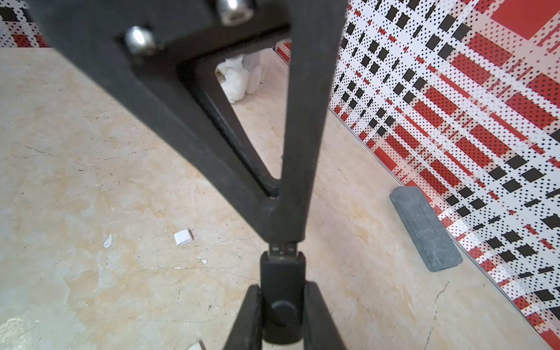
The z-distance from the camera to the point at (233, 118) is 3.2 inches.
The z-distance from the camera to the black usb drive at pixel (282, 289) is 3.5 inches.
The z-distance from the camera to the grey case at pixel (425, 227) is 16.5 inches.
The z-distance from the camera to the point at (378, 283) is 13.9 inches.
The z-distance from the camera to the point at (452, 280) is 15.9 inches.
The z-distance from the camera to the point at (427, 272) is 15.7 inches.
